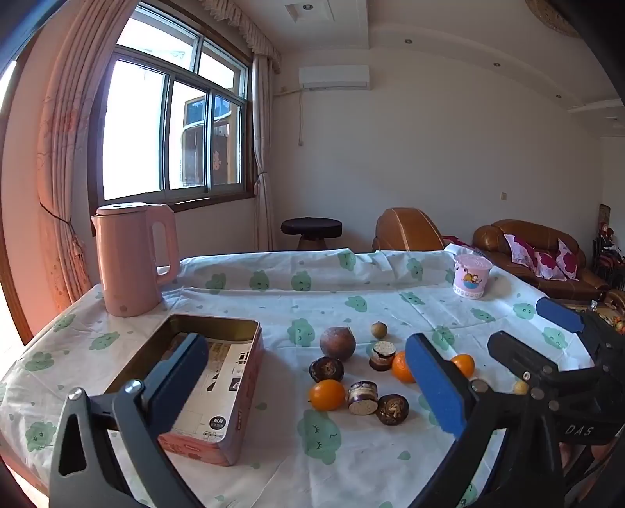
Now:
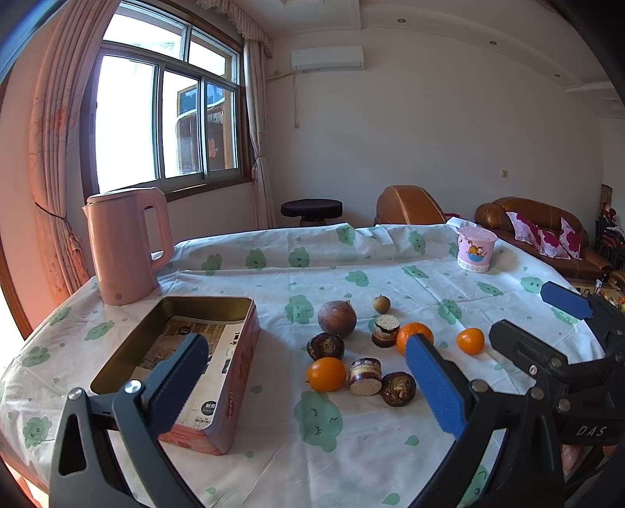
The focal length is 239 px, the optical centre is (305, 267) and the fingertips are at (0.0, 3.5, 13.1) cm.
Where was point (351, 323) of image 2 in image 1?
[350, 348]
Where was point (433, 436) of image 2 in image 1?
[423, 451]
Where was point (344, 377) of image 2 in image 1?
[343, 398]
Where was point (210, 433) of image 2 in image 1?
[222, 446]
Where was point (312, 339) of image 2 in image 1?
[314, 362]
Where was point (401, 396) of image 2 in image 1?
[394, 416]
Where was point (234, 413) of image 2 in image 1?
[242, 428]
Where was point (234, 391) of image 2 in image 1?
[242, 408]
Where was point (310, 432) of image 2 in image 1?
[312, 446]
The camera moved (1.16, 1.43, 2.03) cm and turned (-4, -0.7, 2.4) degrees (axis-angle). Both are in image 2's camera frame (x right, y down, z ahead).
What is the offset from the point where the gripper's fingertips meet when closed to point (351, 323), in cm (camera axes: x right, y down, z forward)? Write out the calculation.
In image 1: (350, 348)
Lens distortion: small
Without the rotation = (350, 348) rotated by (4, 0.7, -2.4) degrees = (355, 328)
Parallax in y = 328 - 323 = 5 px, too small to triangulate
Depth by eye ~ 28.2 cm
Right of the camera ~ 5.6 cm
Down from the camera ~ 6.8 cm
From the fingertips = (right, down, depth) - fingertips = (5.6, 6.8, 28.2) - (0.0, 3.5, 13.1) = (5.6, 3.3, 15.1) cm
Between the fingers? no
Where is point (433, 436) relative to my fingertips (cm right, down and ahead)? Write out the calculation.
In image 1: (423, 451)
Lens distortion: too large to triangulate
Depth by eye ~ 15.3 cm
Right of the camera ~ 11.6 cm
Down from the camera ~ 15.3 cm
From the fingertips = (right, down, depth) - fingertips = (11.6, 15.3, 15.3) - (0.0, 3.5, 13.1) = (11.6, 11.8, 2.2) cm
Between the fingers? no
